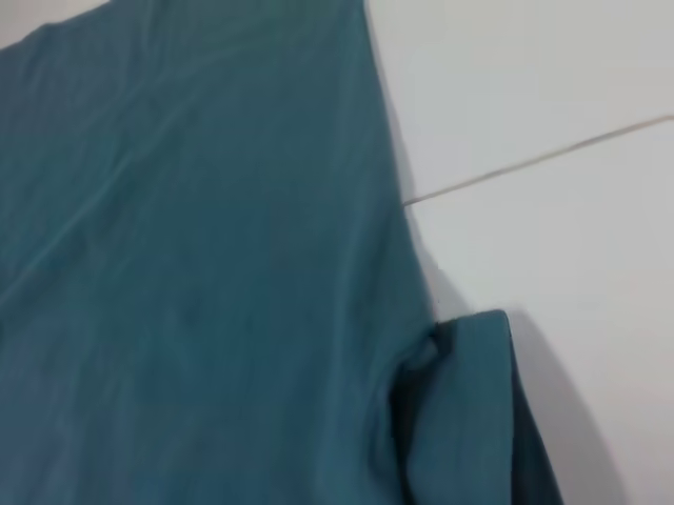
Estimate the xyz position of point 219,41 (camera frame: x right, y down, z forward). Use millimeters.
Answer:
(-86, -148, 446)

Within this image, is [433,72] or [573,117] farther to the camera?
[433,72]

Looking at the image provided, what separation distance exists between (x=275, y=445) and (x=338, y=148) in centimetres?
16.2

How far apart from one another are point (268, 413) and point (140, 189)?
180 millimetres

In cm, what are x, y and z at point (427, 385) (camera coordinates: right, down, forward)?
(3.1, 5.0, 23.9)

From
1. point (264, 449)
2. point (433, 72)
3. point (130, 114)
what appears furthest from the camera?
point (130, 114)

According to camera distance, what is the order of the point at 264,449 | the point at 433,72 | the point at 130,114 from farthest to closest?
1. the point at 130,114
2. the point at 433,72
3. the point at 264,449

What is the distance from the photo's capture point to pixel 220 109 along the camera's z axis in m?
0.399

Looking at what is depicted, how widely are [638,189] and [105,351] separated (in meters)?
0.251

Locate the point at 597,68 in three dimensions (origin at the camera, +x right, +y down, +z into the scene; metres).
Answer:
(0.125, -0.091, 0.316)

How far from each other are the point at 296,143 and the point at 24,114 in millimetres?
248

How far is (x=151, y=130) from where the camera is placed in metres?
0.409

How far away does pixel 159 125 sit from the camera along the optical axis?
0.409 meters

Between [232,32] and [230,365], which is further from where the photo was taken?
[232,32]

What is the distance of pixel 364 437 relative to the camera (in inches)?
8.97

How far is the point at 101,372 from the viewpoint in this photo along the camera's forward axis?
301 millimetres

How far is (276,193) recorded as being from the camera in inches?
13.23

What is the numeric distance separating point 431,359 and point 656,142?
0.140m

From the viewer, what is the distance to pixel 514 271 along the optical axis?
0.858 feet

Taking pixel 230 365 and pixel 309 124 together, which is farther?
pixel 309 124

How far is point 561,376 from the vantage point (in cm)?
23.0

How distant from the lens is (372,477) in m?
0.220
